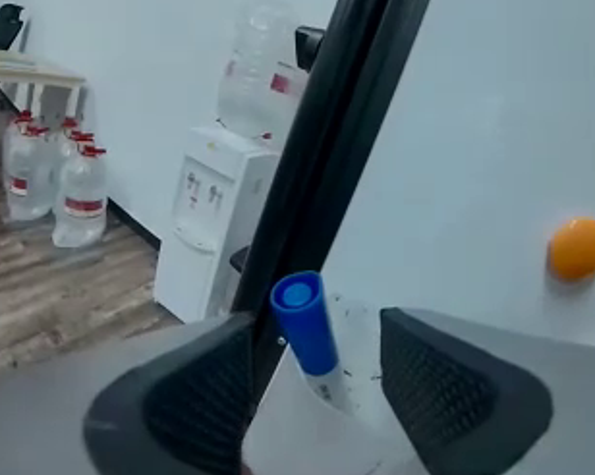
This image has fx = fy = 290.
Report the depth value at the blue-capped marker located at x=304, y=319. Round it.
Approx. 9 centimetres.
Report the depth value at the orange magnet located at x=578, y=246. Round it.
Approx. 10 centimetres.
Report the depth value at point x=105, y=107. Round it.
Approx. 154 centimetres.
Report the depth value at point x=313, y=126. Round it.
Approx. 13 centimetres.
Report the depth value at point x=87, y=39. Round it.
Approx. 150 centimetres.
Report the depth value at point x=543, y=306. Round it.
Approx. 12 centimetres.
